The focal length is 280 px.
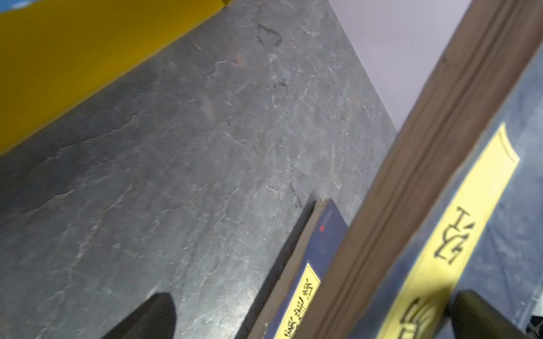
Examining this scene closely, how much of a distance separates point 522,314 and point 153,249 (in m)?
0.216

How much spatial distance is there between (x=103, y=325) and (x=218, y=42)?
9.69 inches

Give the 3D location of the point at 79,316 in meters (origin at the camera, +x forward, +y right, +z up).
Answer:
(0.183, -0.107, -0.077)

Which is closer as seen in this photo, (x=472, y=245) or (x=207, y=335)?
(x=472, y=245)

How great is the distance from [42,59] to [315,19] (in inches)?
15.22

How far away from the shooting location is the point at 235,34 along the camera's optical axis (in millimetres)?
322

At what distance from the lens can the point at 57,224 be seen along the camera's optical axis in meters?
0.186

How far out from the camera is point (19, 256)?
17.3 centimetres

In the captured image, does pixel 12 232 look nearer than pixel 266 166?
Yes

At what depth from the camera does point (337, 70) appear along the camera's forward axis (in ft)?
1.523

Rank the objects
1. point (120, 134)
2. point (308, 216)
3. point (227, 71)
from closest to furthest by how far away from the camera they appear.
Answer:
point (120, 134), point (227, 71), point (308, 216)

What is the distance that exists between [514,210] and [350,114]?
37.9 cm

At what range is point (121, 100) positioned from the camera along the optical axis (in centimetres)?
22.6

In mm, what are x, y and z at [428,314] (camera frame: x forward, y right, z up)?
(84, 48, -41)

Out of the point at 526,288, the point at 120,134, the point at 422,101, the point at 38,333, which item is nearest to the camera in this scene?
the point at 422,101

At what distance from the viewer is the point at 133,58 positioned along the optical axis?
232mm

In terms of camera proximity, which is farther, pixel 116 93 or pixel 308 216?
pixel 308 216

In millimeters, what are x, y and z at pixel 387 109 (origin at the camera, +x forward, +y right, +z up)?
(582, 255, 124)

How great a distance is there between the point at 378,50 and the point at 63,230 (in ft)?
1.772

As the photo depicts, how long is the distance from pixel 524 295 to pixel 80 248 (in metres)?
0.236

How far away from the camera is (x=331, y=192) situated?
0.367m

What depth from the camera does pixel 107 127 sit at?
215 millimetres

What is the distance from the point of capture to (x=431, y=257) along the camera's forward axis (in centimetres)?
7.5
